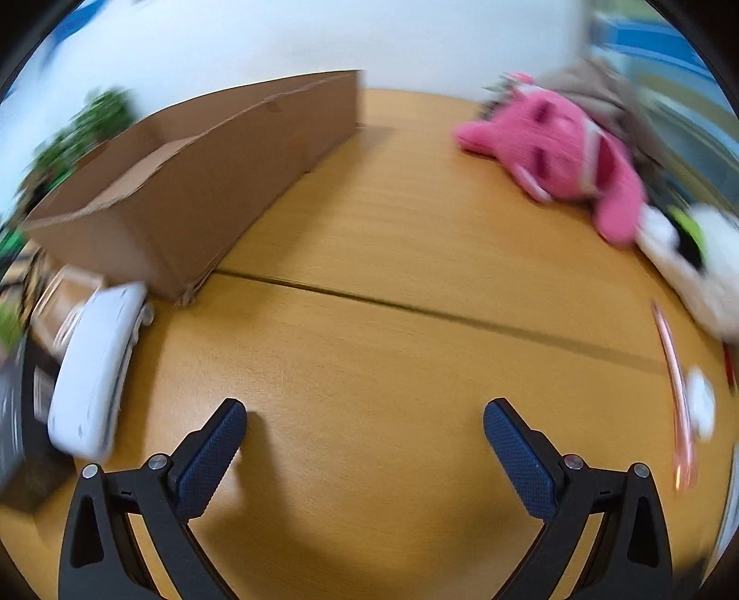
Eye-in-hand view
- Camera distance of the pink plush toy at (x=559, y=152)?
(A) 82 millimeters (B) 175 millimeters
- (B) 175 millimeters
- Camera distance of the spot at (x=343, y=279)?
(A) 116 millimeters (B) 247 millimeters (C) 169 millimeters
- (C) 169 millimeters
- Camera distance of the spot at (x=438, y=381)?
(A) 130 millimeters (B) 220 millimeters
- (A) 130 millimeters
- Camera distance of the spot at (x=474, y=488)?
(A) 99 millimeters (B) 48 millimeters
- (A) 99 millimeters
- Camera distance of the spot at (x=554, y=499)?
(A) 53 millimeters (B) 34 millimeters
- (A) 53 millimeters
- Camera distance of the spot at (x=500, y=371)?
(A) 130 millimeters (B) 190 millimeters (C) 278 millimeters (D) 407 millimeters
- (A) 130 millimeters
